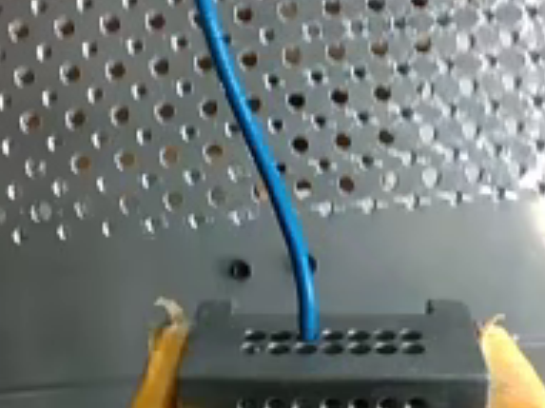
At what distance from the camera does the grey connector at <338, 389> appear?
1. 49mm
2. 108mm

2.

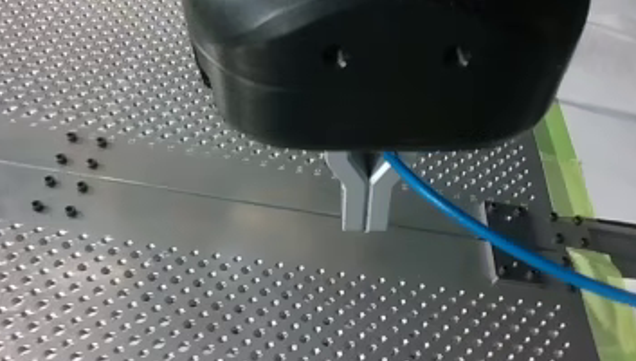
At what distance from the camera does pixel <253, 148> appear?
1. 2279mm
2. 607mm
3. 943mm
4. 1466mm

2.

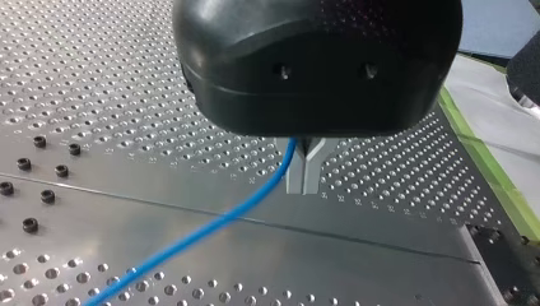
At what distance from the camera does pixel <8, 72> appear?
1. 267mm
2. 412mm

2.

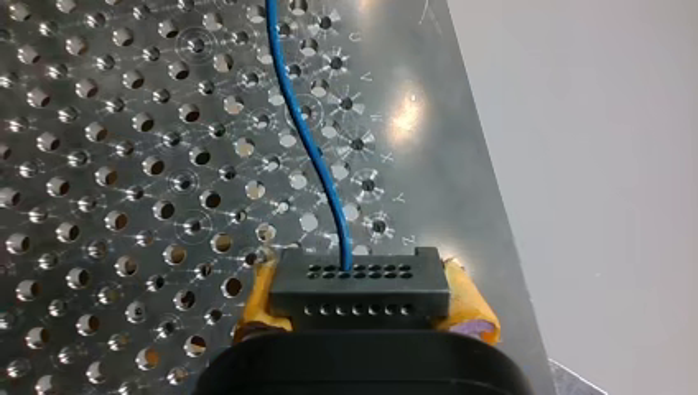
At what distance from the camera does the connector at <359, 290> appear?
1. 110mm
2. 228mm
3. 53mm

1.

